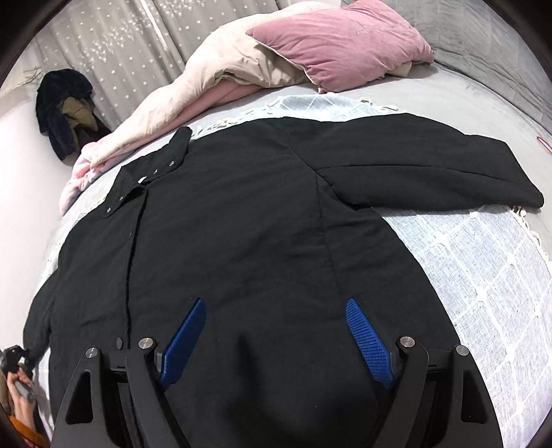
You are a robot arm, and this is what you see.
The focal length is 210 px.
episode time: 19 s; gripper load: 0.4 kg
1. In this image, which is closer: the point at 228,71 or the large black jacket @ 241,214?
The large black jacket @ 241,214.
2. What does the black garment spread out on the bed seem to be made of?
It seems to be made of woven fabric.
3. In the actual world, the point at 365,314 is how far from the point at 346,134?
0.231 meters.
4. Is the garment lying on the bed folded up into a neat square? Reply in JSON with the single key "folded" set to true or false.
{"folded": false}
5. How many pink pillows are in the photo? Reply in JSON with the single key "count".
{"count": 1}
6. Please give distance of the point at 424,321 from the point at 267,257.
0.143 meters.
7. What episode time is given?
The episode time given is 19 s.
